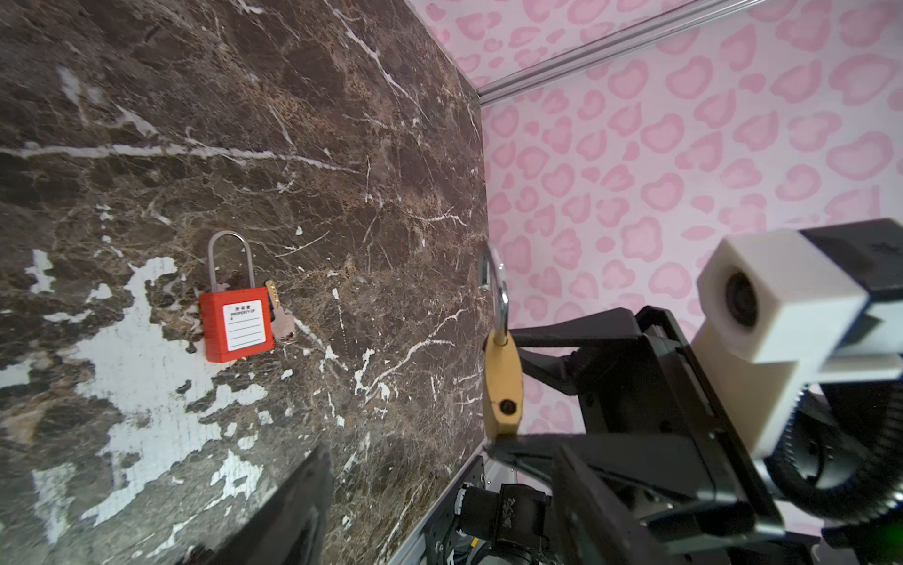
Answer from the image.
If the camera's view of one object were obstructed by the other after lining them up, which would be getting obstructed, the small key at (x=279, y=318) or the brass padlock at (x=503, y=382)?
the small key
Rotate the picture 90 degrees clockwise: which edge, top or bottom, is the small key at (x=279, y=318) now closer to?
top
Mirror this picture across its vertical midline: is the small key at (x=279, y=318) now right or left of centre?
right
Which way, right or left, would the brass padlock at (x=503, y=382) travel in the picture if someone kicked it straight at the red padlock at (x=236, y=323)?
left
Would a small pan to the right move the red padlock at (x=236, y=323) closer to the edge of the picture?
yes
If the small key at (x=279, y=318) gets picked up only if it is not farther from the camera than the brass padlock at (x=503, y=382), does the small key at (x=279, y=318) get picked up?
no
